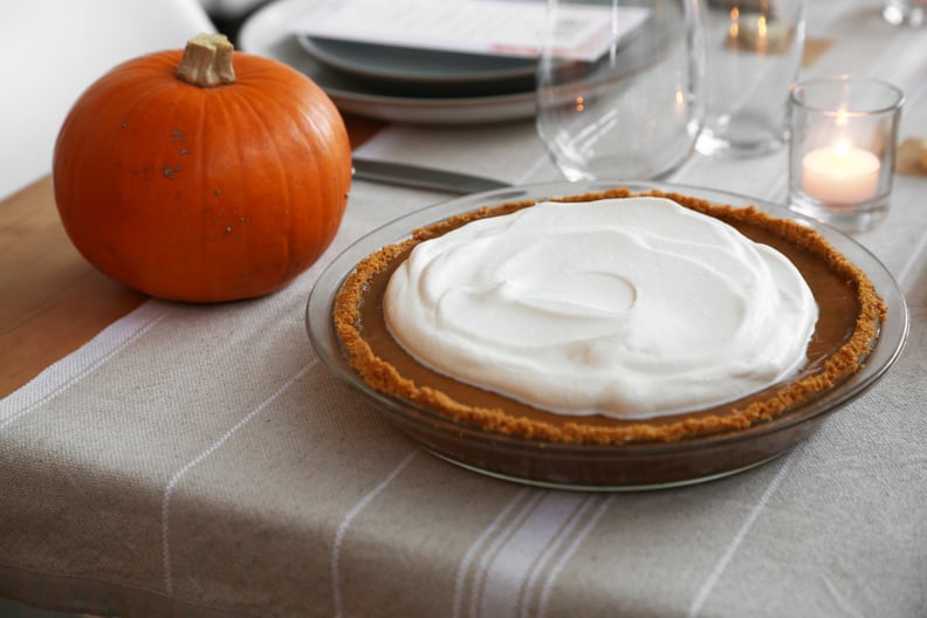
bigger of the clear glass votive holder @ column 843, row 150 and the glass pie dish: the glass pie dish
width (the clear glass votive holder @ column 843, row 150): 5.5 centimeters
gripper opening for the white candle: 4.0 centimeters
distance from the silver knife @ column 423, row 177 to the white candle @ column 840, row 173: 22.8 centimeters
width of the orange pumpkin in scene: 14.2 centimeters
